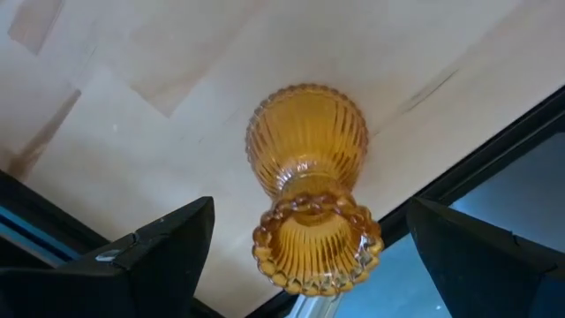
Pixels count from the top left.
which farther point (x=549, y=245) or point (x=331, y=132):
point (x=549, y=245)
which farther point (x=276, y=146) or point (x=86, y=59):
point (x=86, y=59)
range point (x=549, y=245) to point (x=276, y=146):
203 mm
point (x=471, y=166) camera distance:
171 mm
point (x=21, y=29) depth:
148 mm
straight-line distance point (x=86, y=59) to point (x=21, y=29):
33 mm
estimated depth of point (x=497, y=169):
169 mm
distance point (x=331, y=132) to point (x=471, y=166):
100 mm
